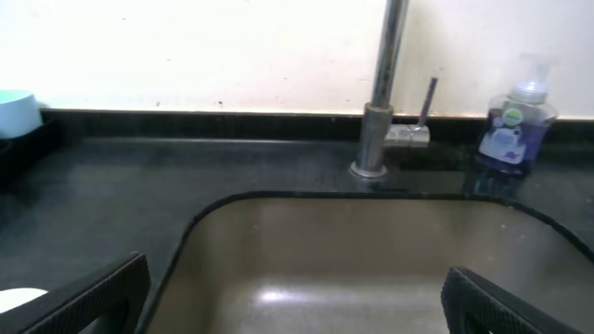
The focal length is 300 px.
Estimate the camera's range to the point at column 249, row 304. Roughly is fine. 43 centimeters
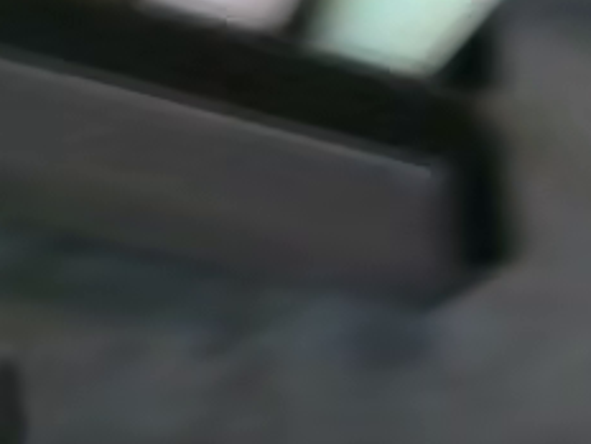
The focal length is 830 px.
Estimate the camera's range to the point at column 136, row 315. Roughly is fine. 30 centimeters
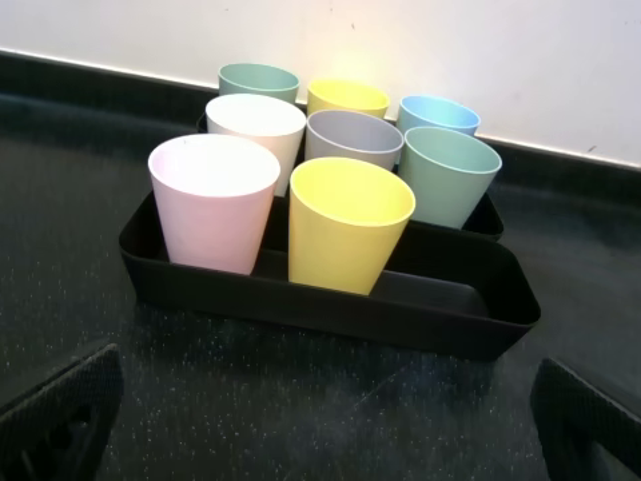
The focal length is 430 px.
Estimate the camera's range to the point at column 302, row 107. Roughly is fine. 46 centimeters
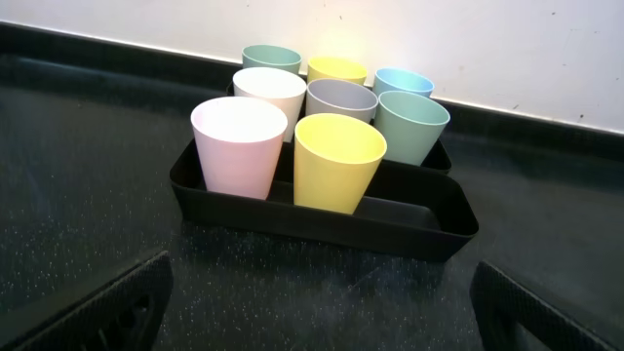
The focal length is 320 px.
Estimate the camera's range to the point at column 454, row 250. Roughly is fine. 26 centimeters
